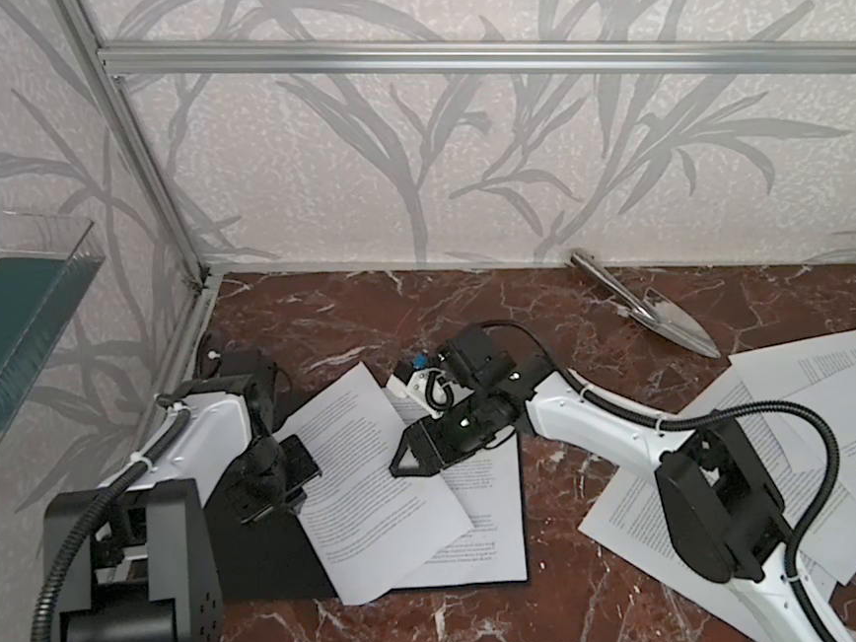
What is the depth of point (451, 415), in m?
0.88
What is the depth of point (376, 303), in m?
1.20
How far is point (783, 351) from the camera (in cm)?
115.8
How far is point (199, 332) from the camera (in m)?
1.19
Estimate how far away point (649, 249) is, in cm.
126.2
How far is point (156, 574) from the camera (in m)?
0.47
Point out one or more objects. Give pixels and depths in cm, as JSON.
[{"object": "silver metal trowel", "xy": [652, 310], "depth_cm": 117.2}, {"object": "aluminium frame post", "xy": [192, 266], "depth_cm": 123.3}]
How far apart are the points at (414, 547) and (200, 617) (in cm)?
45.4
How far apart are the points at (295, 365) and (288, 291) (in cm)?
15.8
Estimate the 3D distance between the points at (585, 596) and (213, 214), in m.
0.83
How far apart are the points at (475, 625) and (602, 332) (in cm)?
49.2
